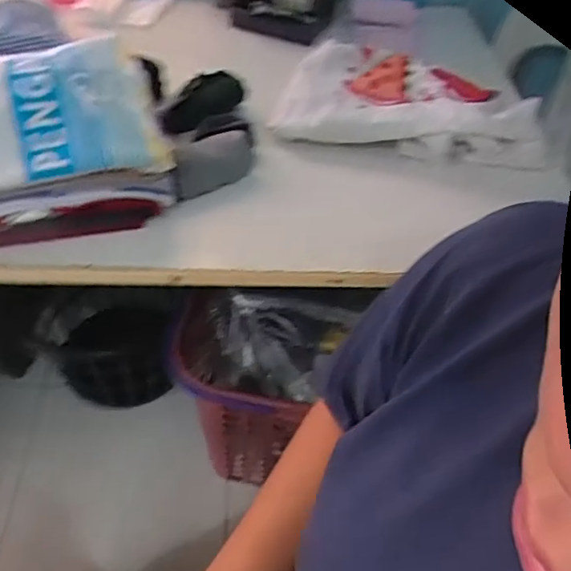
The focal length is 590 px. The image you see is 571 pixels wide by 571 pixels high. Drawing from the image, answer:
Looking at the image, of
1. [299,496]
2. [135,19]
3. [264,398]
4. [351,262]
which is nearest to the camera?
[299,496]

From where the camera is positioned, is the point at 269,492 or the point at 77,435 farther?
the point at 77,435

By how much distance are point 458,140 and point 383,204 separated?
12.3 cm

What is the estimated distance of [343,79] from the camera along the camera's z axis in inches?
30.37

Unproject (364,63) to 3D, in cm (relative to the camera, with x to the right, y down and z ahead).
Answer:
(10.5, -29.5, 78.4)

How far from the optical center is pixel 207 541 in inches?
41.00

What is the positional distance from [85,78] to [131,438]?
865 mm

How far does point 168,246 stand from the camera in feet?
2.08

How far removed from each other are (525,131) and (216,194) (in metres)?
0.36

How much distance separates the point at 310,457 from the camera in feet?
1.51

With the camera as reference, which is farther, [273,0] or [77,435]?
[77,435]

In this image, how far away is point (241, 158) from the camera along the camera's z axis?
27.87 inches

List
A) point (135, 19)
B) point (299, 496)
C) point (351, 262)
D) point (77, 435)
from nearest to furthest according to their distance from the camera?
point (299, 496)
point (351, 262)
point (135, 19)
point (77, 435)

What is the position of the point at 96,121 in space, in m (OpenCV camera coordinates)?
(-0.180, -0.156, 0.560)

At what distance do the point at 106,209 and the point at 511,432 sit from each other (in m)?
0.46

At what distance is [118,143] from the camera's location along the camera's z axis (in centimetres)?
56.2

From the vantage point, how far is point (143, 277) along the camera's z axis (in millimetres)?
584

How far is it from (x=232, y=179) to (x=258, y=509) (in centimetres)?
37.9

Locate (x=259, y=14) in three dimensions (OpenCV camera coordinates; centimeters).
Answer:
(-4.2, -43.5, 94.3)

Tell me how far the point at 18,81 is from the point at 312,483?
0.45m

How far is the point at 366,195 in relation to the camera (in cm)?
70.5

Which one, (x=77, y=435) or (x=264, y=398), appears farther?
(x=77, y=435)

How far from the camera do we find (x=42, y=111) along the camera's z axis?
1.806ft
